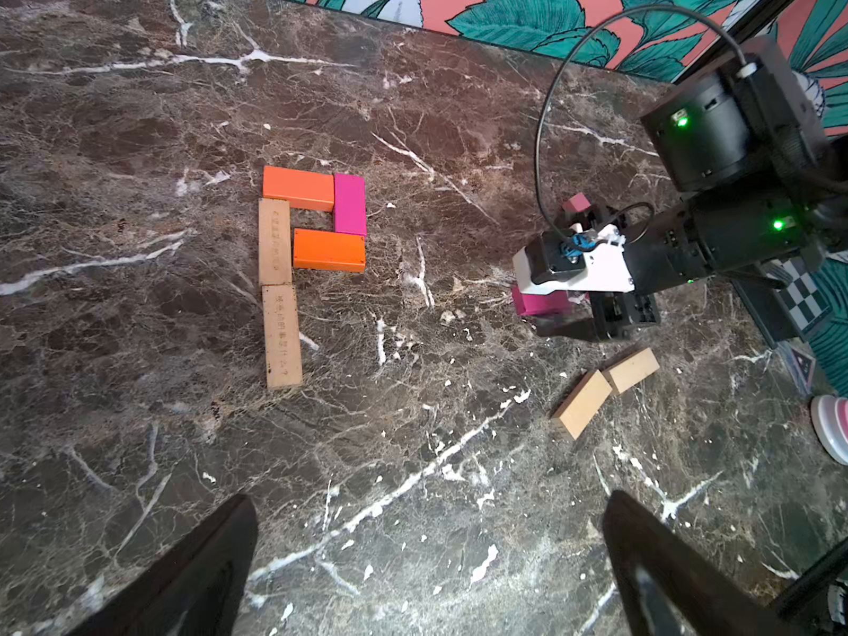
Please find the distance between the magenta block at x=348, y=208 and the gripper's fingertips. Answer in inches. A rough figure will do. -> 11 inches
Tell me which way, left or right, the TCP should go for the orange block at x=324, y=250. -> left
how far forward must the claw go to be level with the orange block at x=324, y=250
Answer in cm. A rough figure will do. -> 23 centimetres
